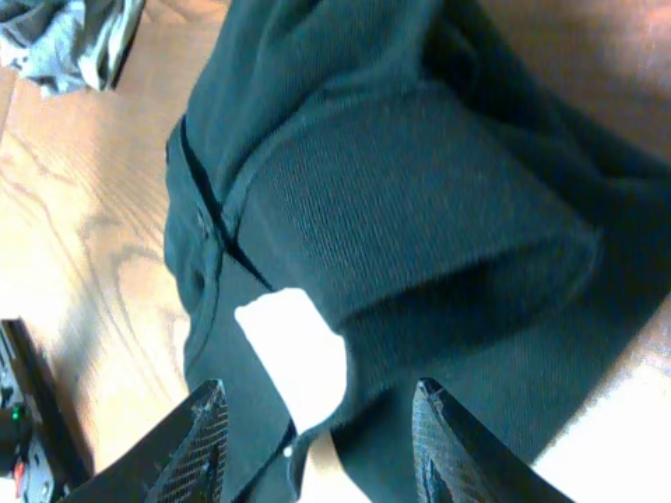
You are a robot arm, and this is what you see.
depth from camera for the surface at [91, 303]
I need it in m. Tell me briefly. Estimated at 0.421 m.
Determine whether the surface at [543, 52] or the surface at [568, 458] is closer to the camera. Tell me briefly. Going with the surface at [568, 458].
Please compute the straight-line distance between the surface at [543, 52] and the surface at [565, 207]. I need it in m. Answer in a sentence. The distance is about 0.103 m.
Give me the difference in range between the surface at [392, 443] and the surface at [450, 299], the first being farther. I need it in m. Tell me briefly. Roughly 0.069 m.
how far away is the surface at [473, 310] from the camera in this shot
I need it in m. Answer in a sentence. It's about 0.111 m away.
